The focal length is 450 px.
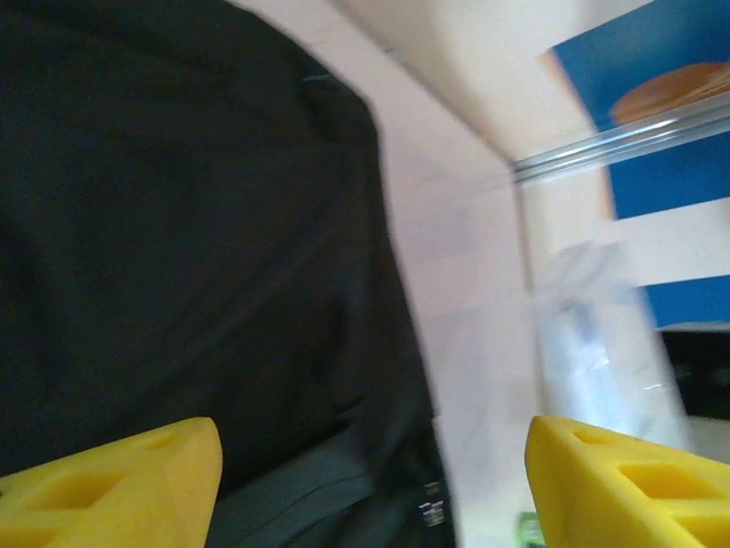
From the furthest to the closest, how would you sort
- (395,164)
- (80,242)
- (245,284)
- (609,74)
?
(609,74) → (395,164) → (245,284) → (80,242)

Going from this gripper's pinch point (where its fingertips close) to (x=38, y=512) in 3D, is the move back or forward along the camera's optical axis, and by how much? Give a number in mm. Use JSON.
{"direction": "back", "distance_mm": 34}

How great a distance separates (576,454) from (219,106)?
194 mm

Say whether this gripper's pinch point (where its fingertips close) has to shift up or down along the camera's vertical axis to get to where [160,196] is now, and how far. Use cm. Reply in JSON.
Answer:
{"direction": "up", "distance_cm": 6.4}

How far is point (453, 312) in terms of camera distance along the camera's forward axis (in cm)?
49.4

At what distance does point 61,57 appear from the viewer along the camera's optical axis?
0.485 ft

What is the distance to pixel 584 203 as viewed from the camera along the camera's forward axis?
2.469 feet

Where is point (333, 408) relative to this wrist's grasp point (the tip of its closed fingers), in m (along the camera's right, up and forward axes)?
(-0.017, -0.031, 0.127)

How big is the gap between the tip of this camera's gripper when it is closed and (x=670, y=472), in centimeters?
5.2

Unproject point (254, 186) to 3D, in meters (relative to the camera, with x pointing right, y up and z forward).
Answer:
(-0.051, 0.039, 0.205)

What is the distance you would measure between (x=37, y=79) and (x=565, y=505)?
184 millimetres

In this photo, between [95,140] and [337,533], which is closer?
[95,140]

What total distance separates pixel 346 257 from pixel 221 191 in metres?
0.07

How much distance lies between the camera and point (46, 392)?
0.405 ft

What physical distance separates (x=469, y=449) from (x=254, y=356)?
1.162ft

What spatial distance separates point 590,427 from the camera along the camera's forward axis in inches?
3.26

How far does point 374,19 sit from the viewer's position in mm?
484

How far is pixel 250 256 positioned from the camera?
0.20 m

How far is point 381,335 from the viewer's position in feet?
0.86

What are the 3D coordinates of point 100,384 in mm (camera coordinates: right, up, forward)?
(-80, -34, 135)

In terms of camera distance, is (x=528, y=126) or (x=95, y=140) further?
(x=528, y=126)

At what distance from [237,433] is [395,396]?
0.365 ft

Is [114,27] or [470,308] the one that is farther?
[470,308]

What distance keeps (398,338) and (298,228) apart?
101 millimetres

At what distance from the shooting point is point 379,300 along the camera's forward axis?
26.3cm

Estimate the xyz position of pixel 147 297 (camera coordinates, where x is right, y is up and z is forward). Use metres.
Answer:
(-0.075, -0.008, 0.153)

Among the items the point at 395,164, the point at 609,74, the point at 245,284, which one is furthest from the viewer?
the point at 609,74
